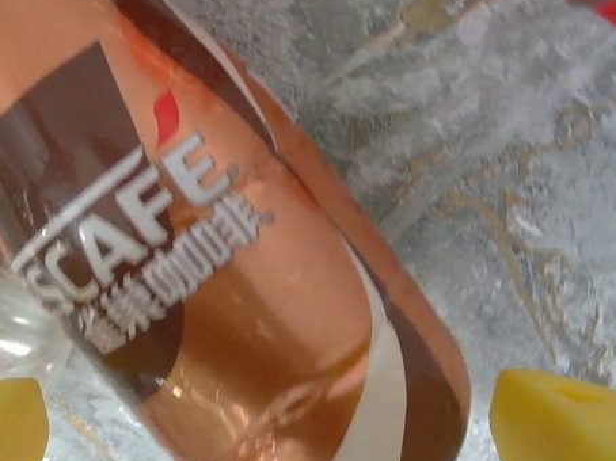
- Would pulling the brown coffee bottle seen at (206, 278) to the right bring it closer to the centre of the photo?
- yes
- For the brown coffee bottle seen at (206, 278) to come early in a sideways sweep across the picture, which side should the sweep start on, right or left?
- left
